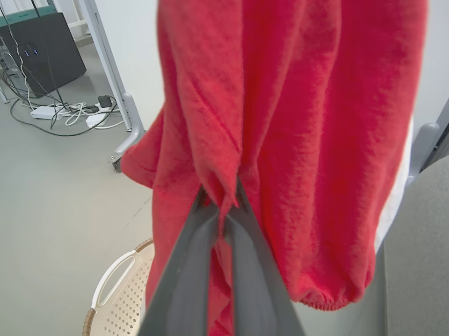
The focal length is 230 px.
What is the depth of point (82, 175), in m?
0.898
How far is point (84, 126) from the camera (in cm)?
120.3
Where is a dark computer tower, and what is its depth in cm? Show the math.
Position in the image: (68, 66)
Edges: (3, 68), (72, 38)
Apparent span = √((72 − 3)² + (68 − 38)²) = 75 px
Physical span ≈ 54.3 cm
Depth = focal length × physical span ÷ apparent span = 230 × 54.3 ÷ 75 = 166.5 cm
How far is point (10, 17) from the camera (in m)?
1.258
